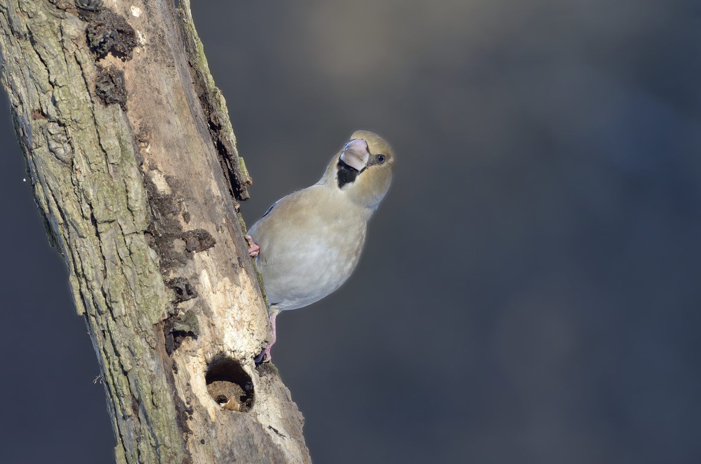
Input: Estimate depth: the perched bird. Reply in plain English.
Output: The perched bird appears at a camera distance of 56.1 cm.
Input: Not the pixel distance, the real one: how far is pixel <247, 282> from the perched bird near <322, 227>? Reply in plain English.
Output: Straight-line distance, pixel <247, 282> to the perched bird near <322, 227>: 13.7 cm.
Input: Tell me the distance from the camera to pixel <145, 293>. Reply in plain English.
Output: The z-distance from the camera to pixel <145, 293> is 40.5 cm.
Input: Tell me if pixel <104, 174> is nearer to the camera than 100 cm.
Output: Yes.
Input: How far back from the lens is pixel <247, 282>? Reply in plain English.
Output: The range from the camera to pixel <247, 282> is 42.9 cm.
Input: How far back from the lens is pixel <247, 347>? Reply in plain English.
Output: Along the camera's viewing axis, pixel <247, 347> is 42.6 cm out.
Input: Estimate the true distance between pixel <247, 347> and pixel <145, 293>. Reply in plain English.
Output: Measured in 3D, the distance from pixel <247, 347> to pixel <145, 293> is 5.2 cm.
